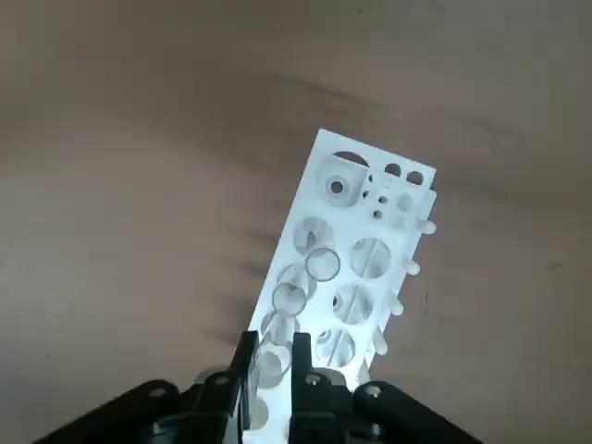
Q1. From this photo, how wide is the test tube at x=322, y=263? No need to be exact.
A1. 17 millimeters

